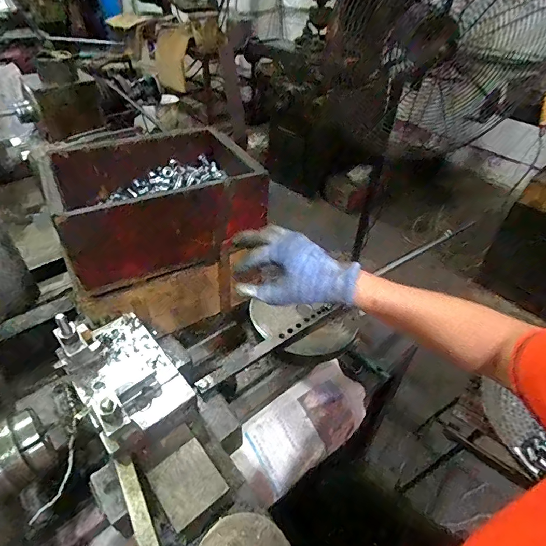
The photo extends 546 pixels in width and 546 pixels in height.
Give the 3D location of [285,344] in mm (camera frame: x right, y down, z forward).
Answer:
(21, 115, 607)

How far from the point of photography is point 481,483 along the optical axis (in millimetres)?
1299

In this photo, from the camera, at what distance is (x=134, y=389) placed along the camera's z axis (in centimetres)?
45.7

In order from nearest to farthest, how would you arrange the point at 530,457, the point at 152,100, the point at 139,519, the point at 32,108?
the point at 139,519 < the point at 530,457 < the point at 32,108 < the point at 152,100

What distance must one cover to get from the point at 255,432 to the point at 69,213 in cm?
43.9

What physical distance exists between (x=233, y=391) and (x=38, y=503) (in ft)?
0.918

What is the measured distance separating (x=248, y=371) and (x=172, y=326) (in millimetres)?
233

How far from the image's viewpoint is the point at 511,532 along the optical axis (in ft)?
0.853

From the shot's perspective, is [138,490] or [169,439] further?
[169,439]

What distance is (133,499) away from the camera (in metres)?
0.404

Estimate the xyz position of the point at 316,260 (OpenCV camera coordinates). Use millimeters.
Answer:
(49, -15, 425)

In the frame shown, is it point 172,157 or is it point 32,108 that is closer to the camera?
point 172,157

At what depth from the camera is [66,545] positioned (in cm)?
42.1

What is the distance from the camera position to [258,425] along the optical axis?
61.5 centimetres

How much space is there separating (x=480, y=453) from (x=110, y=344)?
713mm

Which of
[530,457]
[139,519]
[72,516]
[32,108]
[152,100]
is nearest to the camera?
[139,519]

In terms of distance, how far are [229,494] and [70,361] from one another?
0.844 feet

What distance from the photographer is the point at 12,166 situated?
1.044 meters

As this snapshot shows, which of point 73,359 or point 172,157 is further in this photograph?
point 172,157

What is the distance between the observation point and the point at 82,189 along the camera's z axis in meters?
0.779

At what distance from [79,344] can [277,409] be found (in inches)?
13.03

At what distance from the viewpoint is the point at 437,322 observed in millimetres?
419

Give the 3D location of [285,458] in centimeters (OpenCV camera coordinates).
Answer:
(2.1, 29.6, 60.2)
